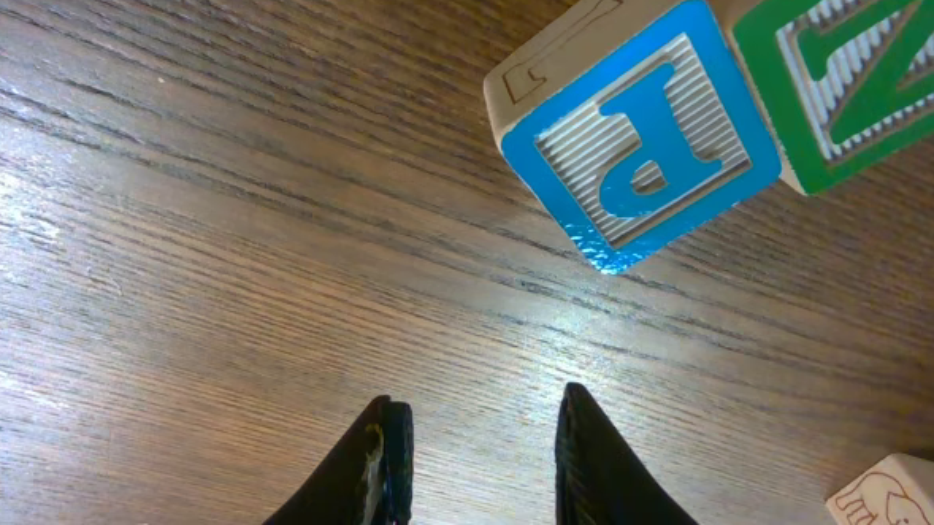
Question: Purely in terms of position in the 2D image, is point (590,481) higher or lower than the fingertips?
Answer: In the 2D image, point (590,481) appears lower than the fingertips.

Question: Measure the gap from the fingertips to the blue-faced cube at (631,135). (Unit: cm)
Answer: The Euclidean distance from the gripper fingertips to the blue-faced cube at (631,135) is 6.0cm.

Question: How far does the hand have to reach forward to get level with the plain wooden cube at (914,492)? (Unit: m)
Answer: Moving straight along its axis, the tool tip reaches the level of the plain wooden cube at (914,492) after 0.029m.

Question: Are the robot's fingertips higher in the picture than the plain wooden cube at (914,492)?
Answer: Yes.

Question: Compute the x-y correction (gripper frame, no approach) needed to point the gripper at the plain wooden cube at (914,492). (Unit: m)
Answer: The in-plane displacement from the gripper axis to the plain wooden cube at (914,492) amounts to 0.129m to the right and 0.056m down.

